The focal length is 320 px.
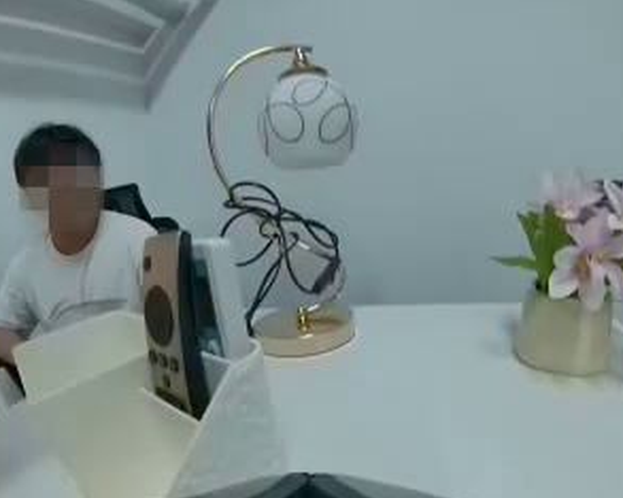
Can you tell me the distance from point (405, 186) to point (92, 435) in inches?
46.21

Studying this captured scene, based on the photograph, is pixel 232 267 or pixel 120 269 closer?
pixel 232 267

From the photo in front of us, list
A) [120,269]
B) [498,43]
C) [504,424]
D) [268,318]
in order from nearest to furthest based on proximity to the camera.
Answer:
[504,424], [268,318], [120,269], [498,43]

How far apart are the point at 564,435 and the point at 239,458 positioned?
0.238m

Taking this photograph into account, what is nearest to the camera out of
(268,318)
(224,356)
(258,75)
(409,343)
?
(224,356)

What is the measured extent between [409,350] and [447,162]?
927 millimetres

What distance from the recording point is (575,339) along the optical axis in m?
0.246

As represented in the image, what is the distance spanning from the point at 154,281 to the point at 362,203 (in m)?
1.116

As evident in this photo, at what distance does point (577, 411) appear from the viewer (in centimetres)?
19.9

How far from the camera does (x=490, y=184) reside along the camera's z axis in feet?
3.461

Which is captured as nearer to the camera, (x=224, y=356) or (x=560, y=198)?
(x=224, y=356)

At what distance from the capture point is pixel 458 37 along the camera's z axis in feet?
3.350

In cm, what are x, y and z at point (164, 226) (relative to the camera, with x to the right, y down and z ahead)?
(-52.4, -9.2, 110.8)

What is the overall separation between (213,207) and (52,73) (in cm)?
92.9

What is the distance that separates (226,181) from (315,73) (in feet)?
0.589

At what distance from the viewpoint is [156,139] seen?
1569 mm

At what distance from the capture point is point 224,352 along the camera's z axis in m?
0.167

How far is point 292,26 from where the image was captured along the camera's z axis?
4.021 feet

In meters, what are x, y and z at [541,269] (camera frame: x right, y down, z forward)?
(0.224, 0.012, 0.275)

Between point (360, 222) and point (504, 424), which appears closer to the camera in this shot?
point (504, 424)

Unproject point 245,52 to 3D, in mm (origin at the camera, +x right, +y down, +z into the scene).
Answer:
(-278, -855, 1314)

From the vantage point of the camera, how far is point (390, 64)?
3.679ft

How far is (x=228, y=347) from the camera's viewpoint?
166 millimetres
